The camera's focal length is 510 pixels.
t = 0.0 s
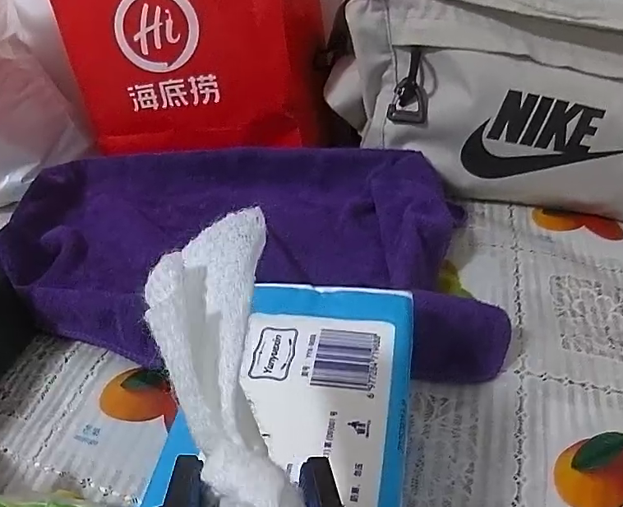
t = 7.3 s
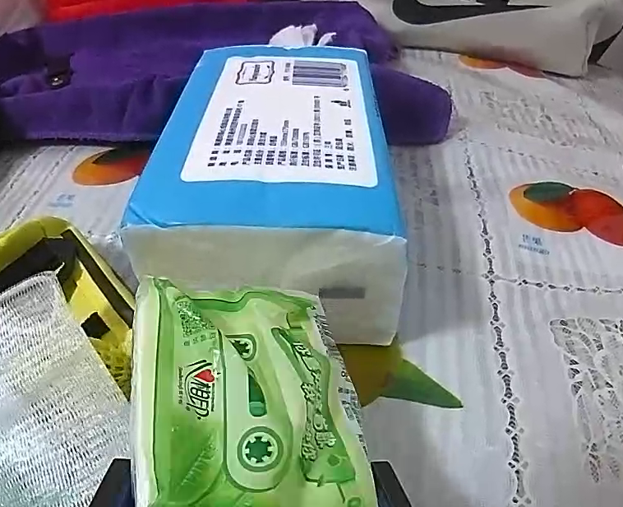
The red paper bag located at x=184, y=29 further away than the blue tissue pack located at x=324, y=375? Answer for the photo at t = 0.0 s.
Yes.
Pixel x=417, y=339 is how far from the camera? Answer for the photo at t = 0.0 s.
24.8 cm.
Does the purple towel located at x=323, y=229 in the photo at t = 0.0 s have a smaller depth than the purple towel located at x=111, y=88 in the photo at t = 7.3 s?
No.
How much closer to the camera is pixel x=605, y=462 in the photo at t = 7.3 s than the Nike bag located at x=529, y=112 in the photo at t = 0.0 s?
21.0 cm.
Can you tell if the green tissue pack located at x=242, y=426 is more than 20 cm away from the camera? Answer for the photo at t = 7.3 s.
No.
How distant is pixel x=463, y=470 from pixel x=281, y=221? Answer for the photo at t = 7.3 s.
9.5 cm.
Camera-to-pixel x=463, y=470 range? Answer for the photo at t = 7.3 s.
14.3 cm.
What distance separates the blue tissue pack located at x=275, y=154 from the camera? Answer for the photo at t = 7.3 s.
17.1 cm.
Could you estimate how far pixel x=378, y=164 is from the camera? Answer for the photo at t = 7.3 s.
17.0 cm.
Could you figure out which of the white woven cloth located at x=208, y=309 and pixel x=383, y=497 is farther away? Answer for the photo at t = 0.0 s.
Pixel x=383, y=497.
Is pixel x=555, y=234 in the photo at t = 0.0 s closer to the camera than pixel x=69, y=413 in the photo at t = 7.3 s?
No.
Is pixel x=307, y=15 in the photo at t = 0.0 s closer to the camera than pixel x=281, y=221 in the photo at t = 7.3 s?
No.
